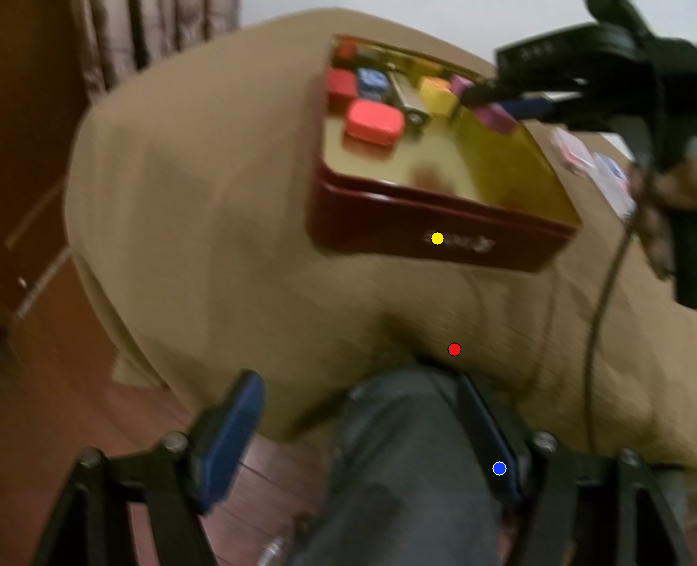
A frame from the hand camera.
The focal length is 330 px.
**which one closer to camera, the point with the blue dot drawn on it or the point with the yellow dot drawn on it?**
the point with the blue dot drawn on it

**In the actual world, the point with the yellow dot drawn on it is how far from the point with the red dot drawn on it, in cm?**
7 cm

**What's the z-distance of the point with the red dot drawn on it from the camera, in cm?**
19 cm

